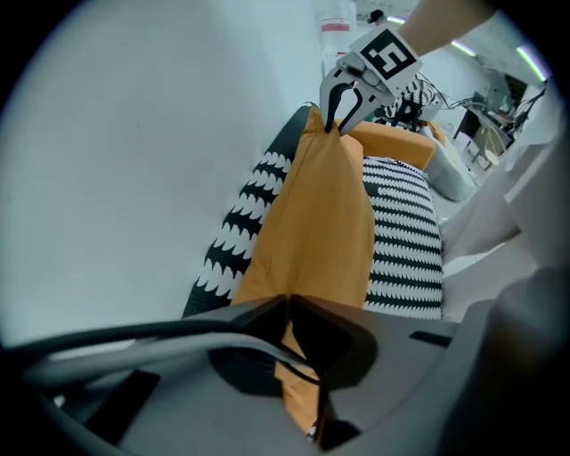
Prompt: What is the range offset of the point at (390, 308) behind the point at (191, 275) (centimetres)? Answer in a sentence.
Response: The extra depth of the point at (390, 308) over the point at (191, 275) is 13.2 centimetres.

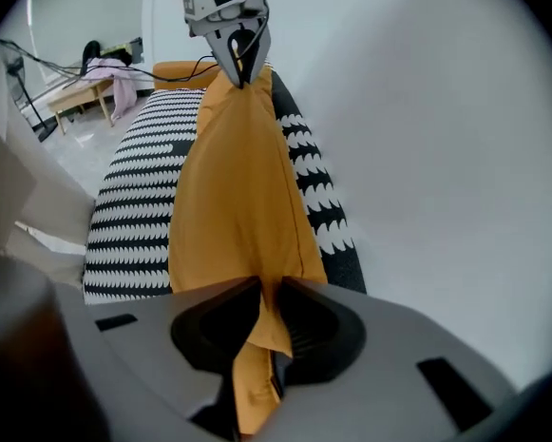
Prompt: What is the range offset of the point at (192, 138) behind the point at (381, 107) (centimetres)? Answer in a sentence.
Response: The extra depth of the point at (192, 138) over the point at (381, 107) is 34.3 centimetres.

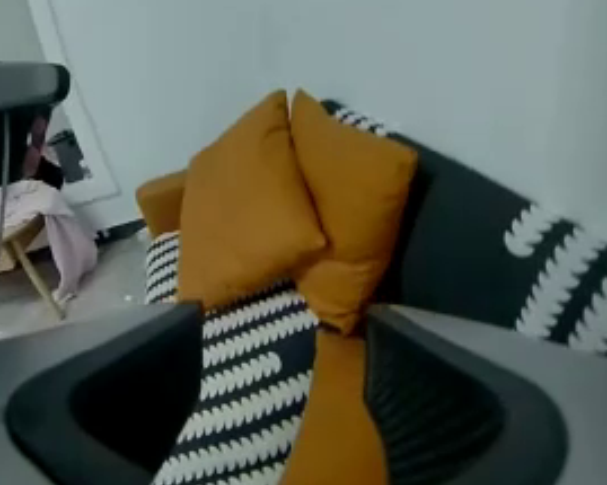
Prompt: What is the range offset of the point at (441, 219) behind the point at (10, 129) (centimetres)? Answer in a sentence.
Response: The extra depth of the point at (441, 219) over the point at (10, 129) is 34.1 centimetres.

